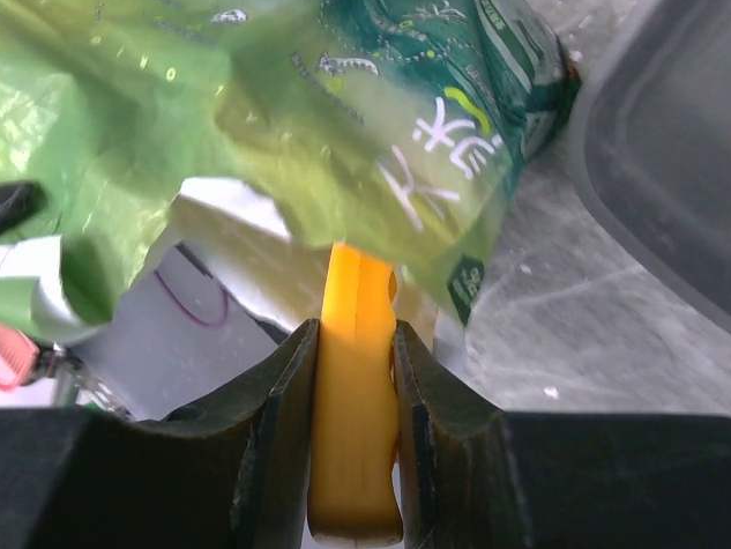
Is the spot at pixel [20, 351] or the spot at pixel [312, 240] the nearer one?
the spot at pixel [312, 240]
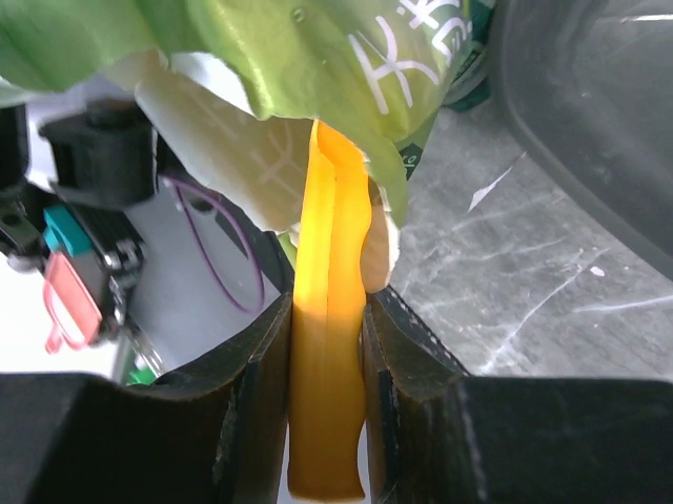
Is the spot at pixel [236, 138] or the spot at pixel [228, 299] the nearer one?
the spot at pixel [236, 138]
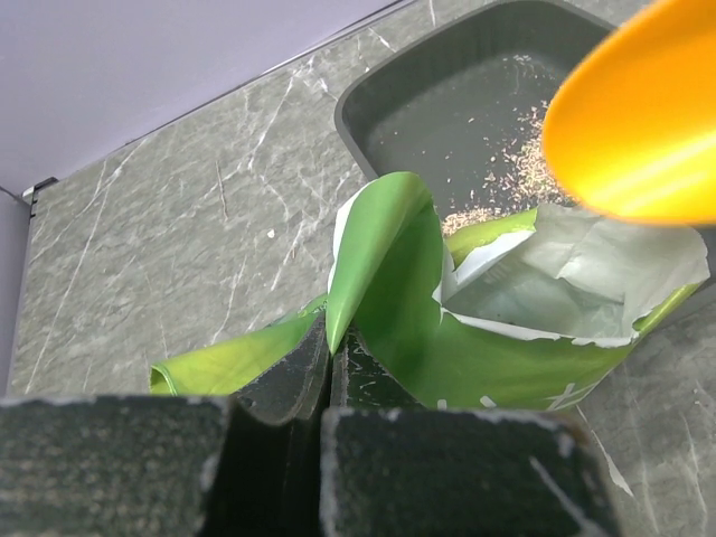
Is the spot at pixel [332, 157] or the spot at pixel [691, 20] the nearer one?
the spot at pixel [691, 20]
